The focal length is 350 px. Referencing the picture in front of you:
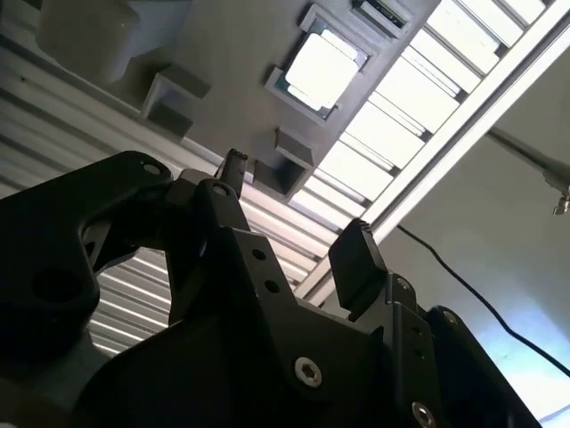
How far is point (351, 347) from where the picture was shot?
0.270 ft

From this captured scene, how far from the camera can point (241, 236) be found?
3.49 inches

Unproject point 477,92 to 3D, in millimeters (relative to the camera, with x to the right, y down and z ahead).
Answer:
(155, -97, 280)

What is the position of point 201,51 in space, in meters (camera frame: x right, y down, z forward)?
(-0.060, -0.118, 0.256)

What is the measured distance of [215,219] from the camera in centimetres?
9.5

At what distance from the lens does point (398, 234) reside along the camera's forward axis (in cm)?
117.6

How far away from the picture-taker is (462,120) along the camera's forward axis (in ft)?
0.960

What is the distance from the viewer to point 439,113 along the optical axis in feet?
0.951

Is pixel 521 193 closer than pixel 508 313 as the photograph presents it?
Yes

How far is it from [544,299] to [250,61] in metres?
1.837

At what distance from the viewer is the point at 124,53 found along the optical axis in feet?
0.443

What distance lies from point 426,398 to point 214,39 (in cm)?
25.6

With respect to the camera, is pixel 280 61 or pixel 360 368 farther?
pixel 280 61

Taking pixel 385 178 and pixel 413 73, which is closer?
pixel 413 73

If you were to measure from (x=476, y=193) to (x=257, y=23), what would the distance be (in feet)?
4.056

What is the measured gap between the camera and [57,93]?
0.277m

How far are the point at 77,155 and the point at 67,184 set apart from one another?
26.2 centimetres

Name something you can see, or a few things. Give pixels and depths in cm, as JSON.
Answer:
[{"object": "cpu", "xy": [321, 69], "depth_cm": 25.0}]
